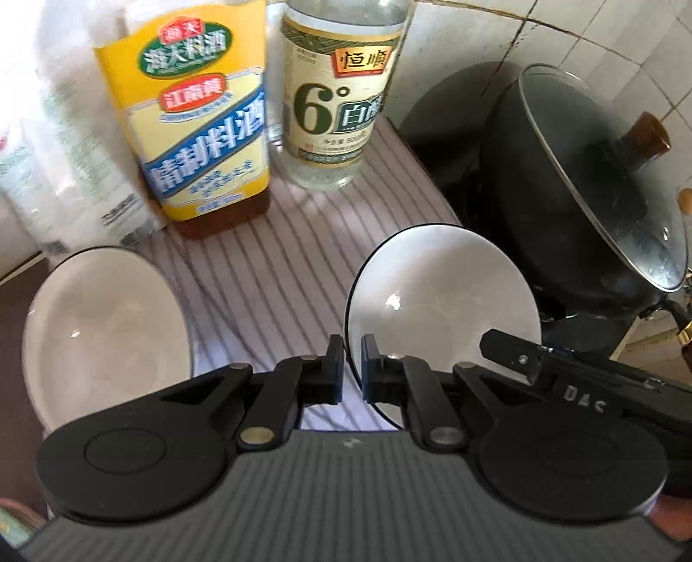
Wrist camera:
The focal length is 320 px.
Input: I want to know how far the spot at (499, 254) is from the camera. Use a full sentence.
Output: The spot at (499, 254) has a depth from the camera of 174 millimetres.
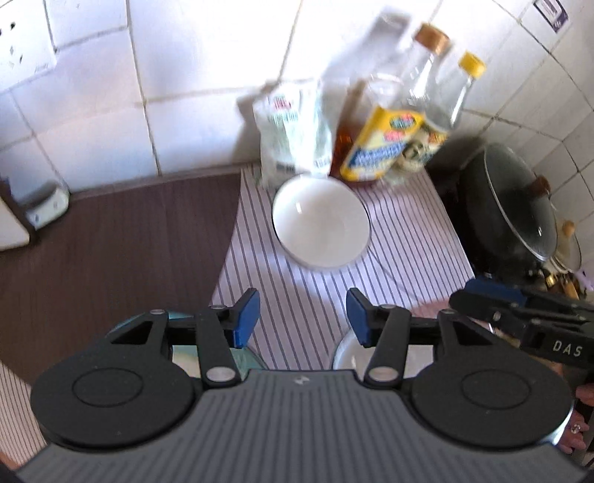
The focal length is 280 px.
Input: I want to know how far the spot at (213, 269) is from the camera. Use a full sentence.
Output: The spot at (213, 269) has a depth from the camera of 315 millimetres.
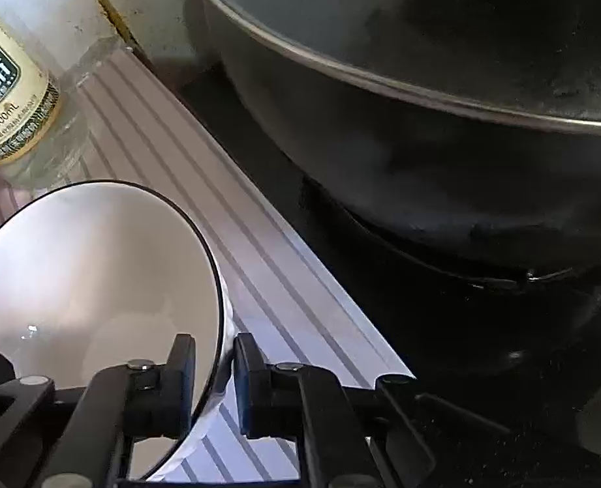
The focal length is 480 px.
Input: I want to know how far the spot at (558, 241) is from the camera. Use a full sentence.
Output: The spot at (558, 241) has a depth from the camera of 145 millimetres.
